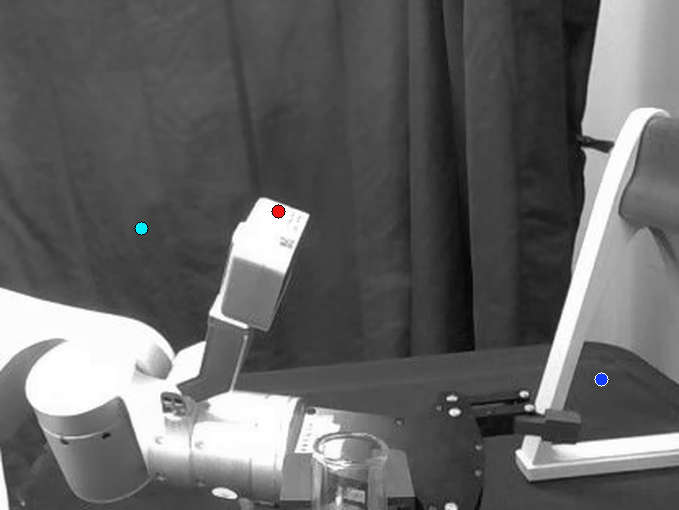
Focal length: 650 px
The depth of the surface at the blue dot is 66 centimetres.
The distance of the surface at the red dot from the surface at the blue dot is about 50 centimetres.
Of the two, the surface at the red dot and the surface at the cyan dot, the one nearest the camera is the surface at the red dot.
